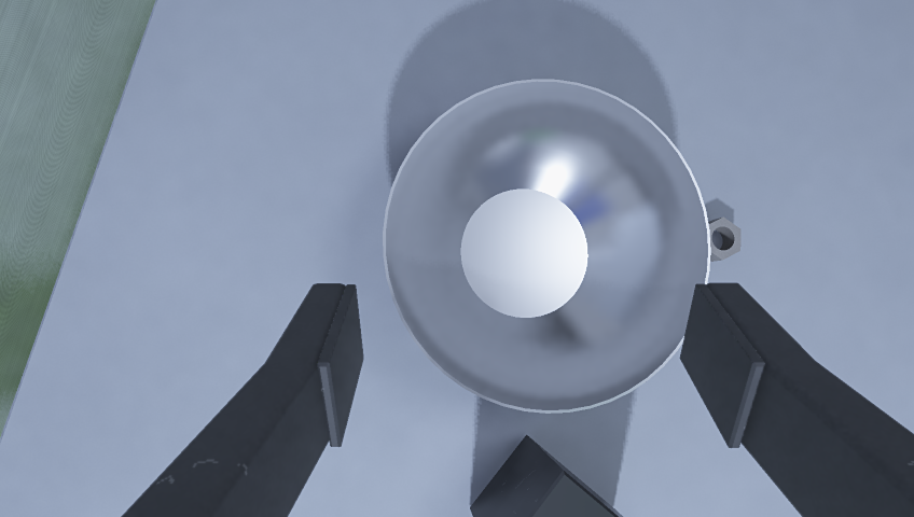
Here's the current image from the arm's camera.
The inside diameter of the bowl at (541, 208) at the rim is 5.4 inches.
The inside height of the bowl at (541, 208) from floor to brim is 1.9 inches.
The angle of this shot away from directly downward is 8°.
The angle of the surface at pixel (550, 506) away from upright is 90°.
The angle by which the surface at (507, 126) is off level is 52°.
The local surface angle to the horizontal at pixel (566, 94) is 77°.
